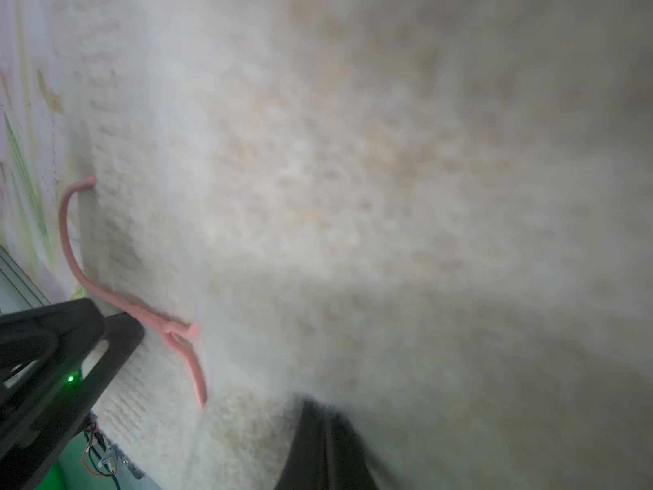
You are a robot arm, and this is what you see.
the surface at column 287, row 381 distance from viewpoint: 0.08 meters
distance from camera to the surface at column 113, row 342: 0.13 meters
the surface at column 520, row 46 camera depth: 0.04 meters
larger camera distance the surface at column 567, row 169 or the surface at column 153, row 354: The surface at column 153, row 354
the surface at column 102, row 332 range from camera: 0.10 meters
